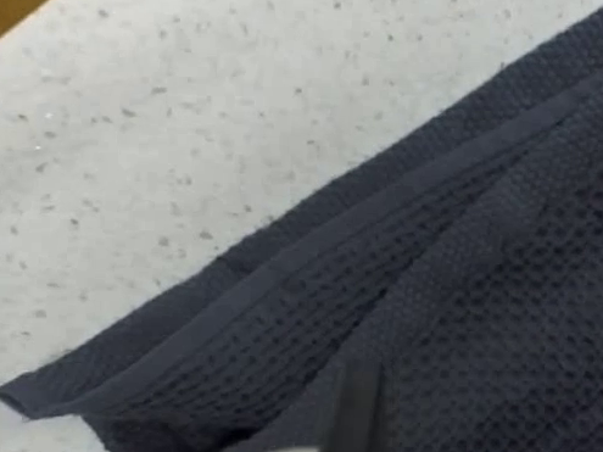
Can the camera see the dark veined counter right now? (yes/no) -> no
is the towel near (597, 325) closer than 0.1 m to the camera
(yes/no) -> no
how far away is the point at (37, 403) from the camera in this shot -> about 0.262 m
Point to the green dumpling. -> not visible
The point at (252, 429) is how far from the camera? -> about 0.270 m
